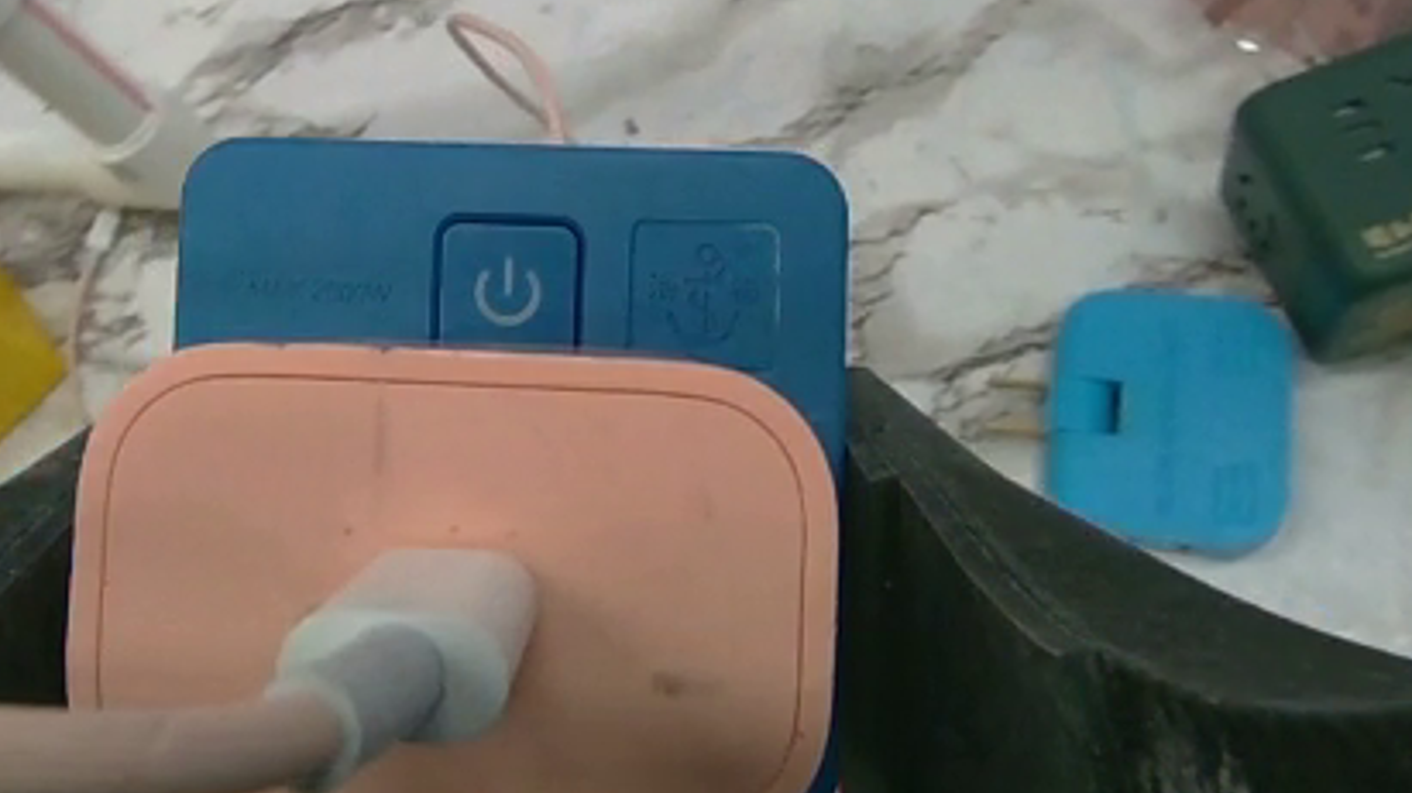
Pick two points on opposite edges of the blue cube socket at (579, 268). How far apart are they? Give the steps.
True size ≈ 5.8 cm
Edges: (187, 188), (847, 323)
Apparent size = √((847 - 187)² + (323 - 188)²) = 674 px
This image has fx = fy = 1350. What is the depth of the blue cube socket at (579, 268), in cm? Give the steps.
Distance from the camera = focal length · true size / apparent size = 1350 · 5.8 / 674 = 11.6 cm
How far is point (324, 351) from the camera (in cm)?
9.7
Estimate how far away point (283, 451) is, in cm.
9.5
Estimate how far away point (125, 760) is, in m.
0.064
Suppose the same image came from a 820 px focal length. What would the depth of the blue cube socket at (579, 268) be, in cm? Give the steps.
Distance from the camera = focal length · true size / apparent size = 820 · 5.8 / 674 = 7.1 cm
